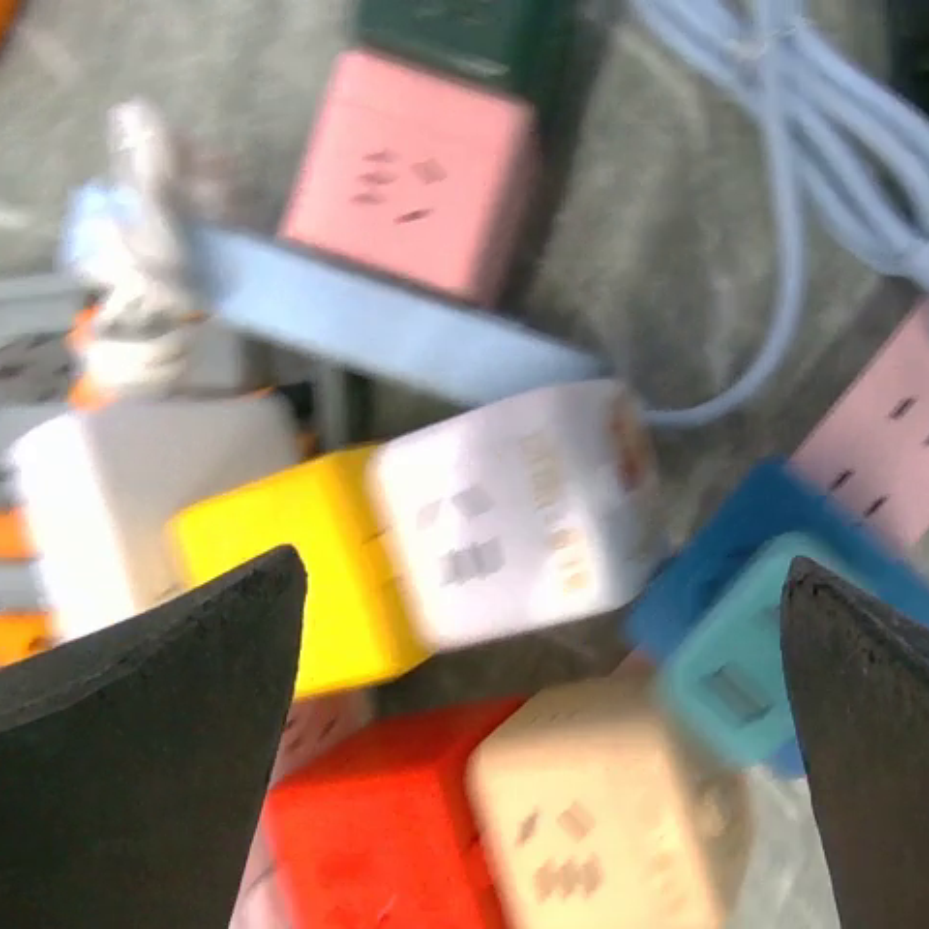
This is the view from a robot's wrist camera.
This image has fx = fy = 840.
Current distance from fingertips to the pink socket seen at <417, 173> in centimetres? Leave out the unit. Answer: 14.8
